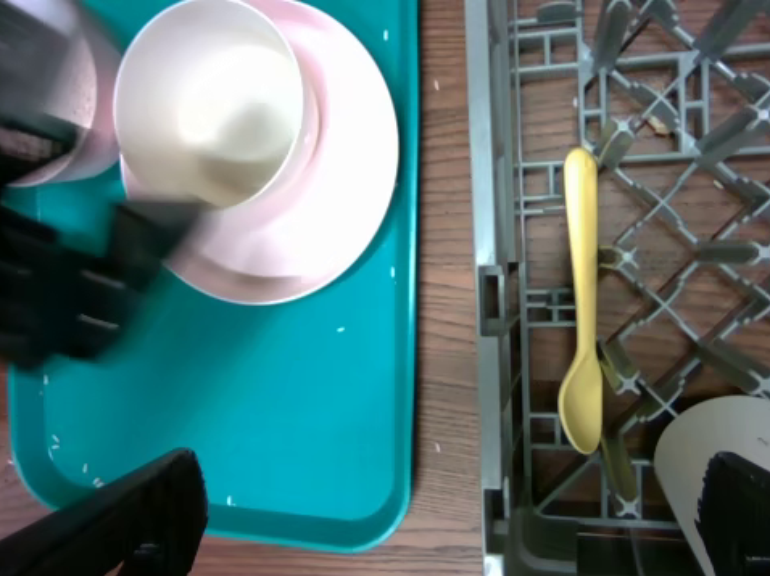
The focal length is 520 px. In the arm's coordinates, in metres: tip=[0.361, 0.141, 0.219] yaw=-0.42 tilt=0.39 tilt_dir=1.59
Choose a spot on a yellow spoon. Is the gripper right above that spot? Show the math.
Yellow spoon: pixel (582, 383)
Spot straight below the gripper: (504, 348)
Gap right in the image ≈ 0.036 m
Gap up in the image ≈ -0.026 m
Image right, in the arm's axes = (cos(yaw), sin(yaw)) = (cos(-0.42), sin(-0.42)) = (0.913, -0.408)
Image up, in the arm's axes = (-sin(yaw), cos(yaw)) = (0.408, 0.913)
Move = gap right × image right + gap up × image up = 0.036 × (0.913, -0.408) + (-0.026) × (0.408, 0.913) = (0.022, -0.038) m
Goal = tip + move = (0.361, 0.141) + (0.022, -0.038) = (0.383, 0.103) m
Distance to move = √(0.022² + (-0.038)²) = 0.044 m
Lined up (within 0.02 m)? 0.044 ≥ 0.02, so no
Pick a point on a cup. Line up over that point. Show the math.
Cup: pixel (218, 115)
Spot straight below the gripper: (504, 348)
Gap right in the image ≈ -0.195 m
Gap up in the image ≈ 0.128 m
Image right, in the arm's axes = (cos(yaw), sin(yaw)) = (cos(-0.42), sin(-0.42)) = (0.913, -0.408)
Image up, in the arm's axes = (-sin(yaw), cos(yaw)) = (0.408, 0.913)
Move = gap right × image right + gap up × image up = -0.195 × (0.913, -0.408) + 0.128 × (0.408, 0.913) = (-0.126, 0.196) m
Goal = tip + move = (0.361, 0.141) + (-0.126, 0.196) = (0.235, 0.337) m
Distance to move = √((-0.126)² + 0.196²) = 0.233 m
Lined up to begin with (within 0.02 m)? 0.233 ≥ 0.02, so no
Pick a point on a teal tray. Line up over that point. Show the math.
Teal tray: pixel (239, 383)
Spot straight below the gripper: (504, 348)
Gap right in the image ≈ -0.187 m
Gap up in the image ≈ -0.050 m
Image right, in the arm's axes = (cos(yaw), sin(yaw)) = (cos(-0.42), sin(-0.42)) = (0.913, -0.408)
Image up, in the arm's axes = (-sin(yaw), cos(yaw)) = (0.408, 0.913)
Move = gap right × image right + gap up × image up = -0.187 × (0.913, -0.408) + (-0.050) × (0.408, 0.913) = (-0.191, 0.031) m
Goal = tip + move = (0.361, 0.141) + (-0.191, 0.031) = (0.170, 0.172) m
Distance to move = √((-0.191)² + 0.031²) = 0.193 m
Lined up to begin with (within 0.02 m)? 0.193 ≥ 0.02, so no
